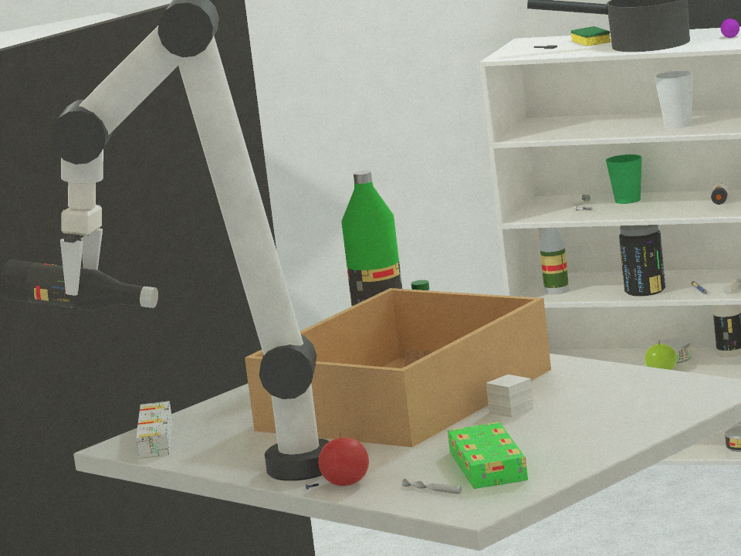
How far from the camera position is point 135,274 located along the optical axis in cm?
497.0

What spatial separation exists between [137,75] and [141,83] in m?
0.01

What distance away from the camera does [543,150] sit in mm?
6486

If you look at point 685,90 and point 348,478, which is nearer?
point 348,478

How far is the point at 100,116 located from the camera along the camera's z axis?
13.795ft

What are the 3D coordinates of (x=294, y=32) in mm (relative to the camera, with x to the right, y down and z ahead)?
(-189, -610, 7295)

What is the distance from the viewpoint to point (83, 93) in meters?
4.85

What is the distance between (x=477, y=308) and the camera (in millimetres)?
4756

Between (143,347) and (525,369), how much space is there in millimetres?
720

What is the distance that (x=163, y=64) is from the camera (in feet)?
13.74

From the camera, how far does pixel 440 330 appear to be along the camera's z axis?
4812mm

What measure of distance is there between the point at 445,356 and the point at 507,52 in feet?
6.30

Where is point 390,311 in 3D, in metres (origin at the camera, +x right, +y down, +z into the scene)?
(0.034, 0.056, 4.848)

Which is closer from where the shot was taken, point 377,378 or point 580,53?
point 377,378

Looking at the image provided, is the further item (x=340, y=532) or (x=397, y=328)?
(x=340, y=532)

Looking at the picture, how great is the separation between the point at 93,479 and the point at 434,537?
1.03 m

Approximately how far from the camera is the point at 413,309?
483.2 cm

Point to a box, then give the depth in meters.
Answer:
(153, 429), 4.529 meters
